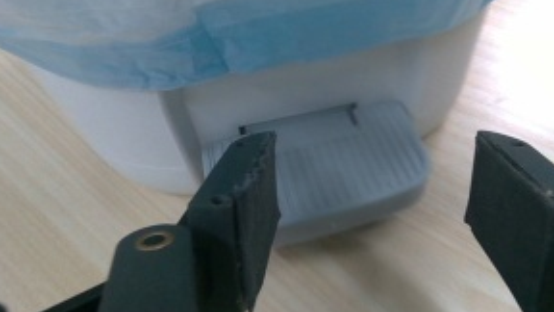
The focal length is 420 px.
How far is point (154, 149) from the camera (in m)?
0.131
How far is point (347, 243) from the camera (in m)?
0.146
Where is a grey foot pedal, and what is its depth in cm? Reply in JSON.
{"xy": [352, 155], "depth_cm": 13.3}
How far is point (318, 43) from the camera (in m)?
0.100
